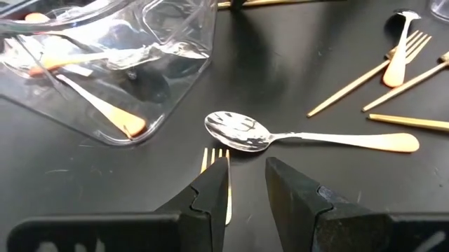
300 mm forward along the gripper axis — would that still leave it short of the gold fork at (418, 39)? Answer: No.
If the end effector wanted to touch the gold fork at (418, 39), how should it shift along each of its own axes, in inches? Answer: Go 8.6 in to the right, 2.5 in up and 7.6 in forward.
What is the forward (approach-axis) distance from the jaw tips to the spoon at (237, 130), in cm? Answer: 5.7 cm along the approach axis.
